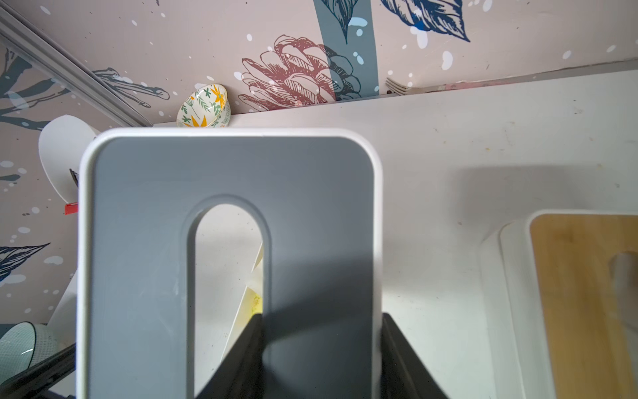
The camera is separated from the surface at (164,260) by 88 mm.
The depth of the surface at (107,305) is 89 mm.
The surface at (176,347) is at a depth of 88 mm.
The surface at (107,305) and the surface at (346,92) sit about 458 mm from each other.
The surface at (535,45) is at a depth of 340 mm.
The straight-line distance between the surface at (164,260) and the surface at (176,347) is 32 mm.
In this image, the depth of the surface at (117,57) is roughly 467 mm.
